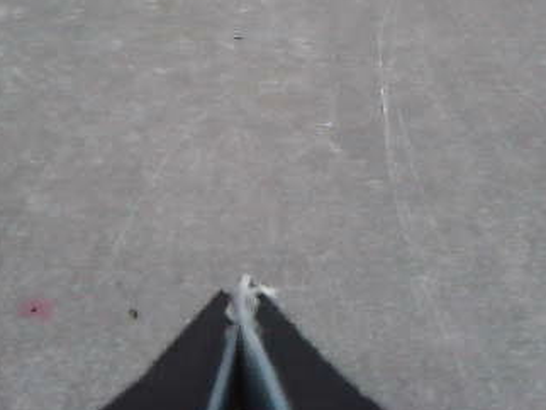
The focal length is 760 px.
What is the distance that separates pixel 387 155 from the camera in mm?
392

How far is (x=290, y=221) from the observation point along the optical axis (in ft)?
1.123

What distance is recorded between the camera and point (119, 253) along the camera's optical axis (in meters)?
0.315

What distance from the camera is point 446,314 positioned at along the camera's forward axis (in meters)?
0.304

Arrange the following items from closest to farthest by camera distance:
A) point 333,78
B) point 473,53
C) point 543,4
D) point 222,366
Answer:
point 222,366 < point 333,78 < point 473,53 < point 543,4

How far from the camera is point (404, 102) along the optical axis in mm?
439

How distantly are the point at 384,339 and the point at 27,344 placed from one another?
129 millimetres

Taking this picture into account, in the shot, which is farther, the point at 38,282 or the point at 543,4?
the point at 543,4

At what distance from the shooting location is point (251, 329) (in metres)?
0.112

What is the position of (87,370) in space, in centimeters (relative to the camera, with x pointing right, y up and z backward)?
(-6.4, -5.7, -26.6)

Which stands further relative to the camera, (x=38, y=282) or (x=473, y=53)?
(x=473, y=53)

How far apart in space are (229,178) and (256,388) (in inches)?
10.30

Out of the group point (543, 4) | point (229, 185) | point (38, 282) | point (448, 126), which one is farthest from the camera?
point (543, 4)

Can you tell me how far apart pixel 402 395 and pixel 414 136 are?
17.7 cm

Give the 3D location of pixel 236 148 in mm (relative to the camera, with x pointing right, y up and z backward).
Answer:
(-19, 29, -387)

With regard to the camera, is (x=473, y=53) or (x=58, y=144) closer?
(x=58, y=144)

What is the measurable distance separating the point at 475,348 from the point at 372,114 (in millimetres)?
172

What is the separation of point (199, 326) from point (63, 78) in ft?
1.136

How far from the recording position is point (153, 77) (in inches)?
17.32

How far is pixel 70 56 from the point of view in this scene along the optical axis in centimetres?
45.1

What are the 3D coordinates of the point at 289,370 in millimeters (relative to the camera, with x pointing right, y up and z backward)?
(2, -21, -100)

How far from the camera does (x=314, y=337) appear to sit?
0.287 meters

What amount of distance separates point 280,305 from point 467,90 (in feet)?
0.729
